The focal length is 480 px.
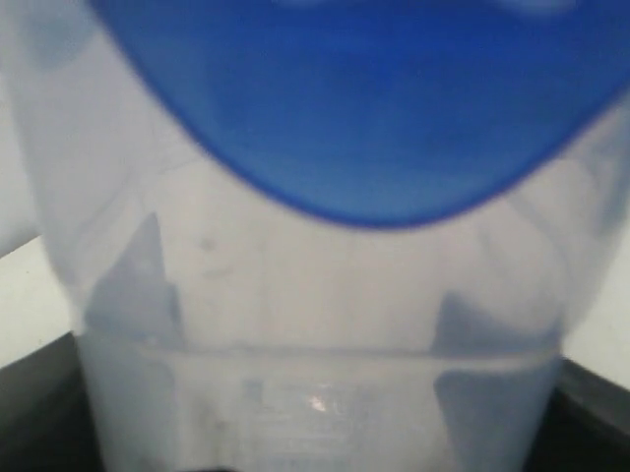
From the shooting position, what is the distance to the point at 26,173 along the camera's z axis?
433mm

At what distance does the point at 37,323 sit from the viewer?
31.7 cm

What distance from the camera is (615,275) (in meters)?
0.406

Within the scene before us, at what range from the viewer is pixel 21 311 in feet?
1.078

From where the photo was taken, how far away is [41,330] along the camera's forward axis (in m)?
0.309

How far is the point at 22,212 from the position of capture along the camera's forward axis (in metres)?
0.434

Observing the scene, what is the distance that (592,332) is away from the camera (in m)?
0.330

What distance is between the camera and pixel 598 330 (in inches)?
13.10

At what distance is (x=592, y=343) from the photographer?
1.045ft
